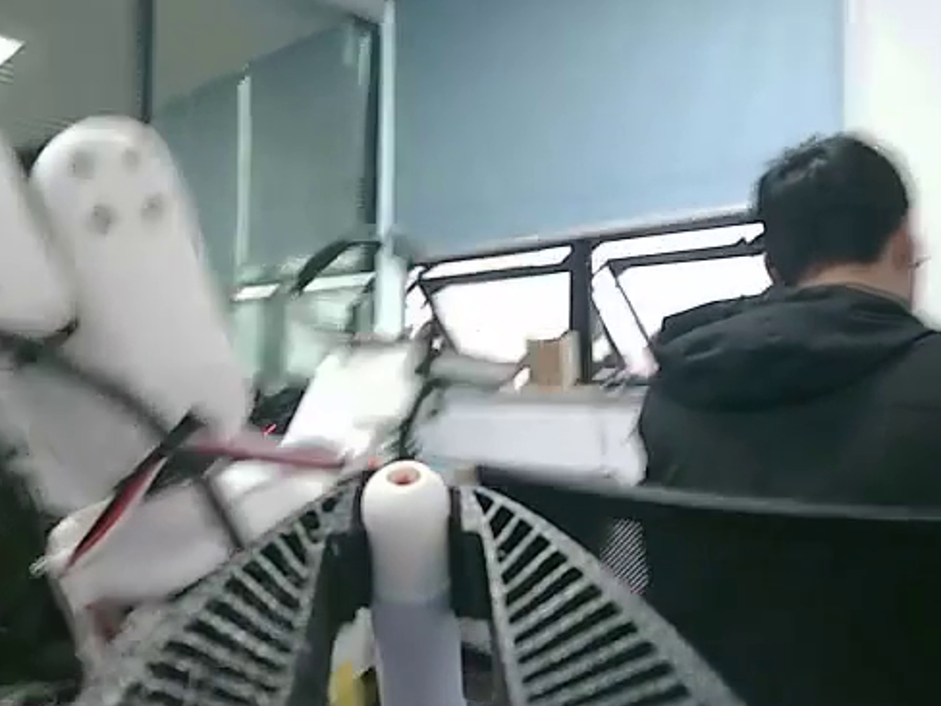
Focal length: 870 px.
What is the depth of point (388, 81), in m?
3.420
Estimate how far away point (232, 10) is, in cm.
328.6
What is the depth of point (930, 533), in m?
0.629
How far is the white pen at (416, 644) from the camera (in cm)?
13.3
